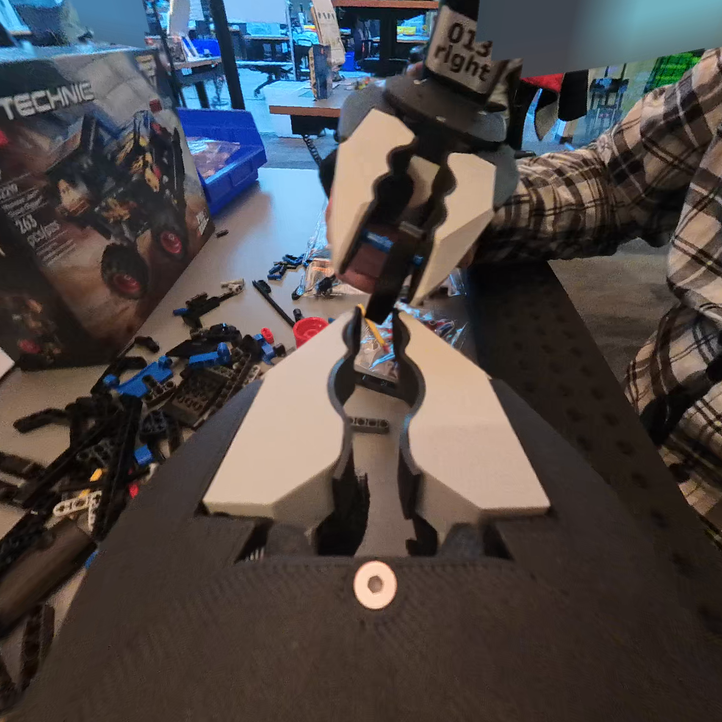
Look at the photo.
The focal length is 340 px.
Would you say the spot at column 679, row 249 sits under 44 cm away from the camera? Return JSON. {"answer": true}
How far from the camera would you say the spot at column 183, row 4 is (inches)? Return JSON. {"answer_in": 97.5}
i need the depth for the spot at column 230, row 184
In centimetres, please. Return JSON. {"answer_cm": 51.9}
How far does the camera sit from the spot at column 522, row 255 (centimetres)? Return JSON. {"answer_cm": 35.1}
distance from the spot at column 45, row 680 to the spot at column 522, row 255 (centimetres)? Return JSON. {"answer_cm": 40.2}
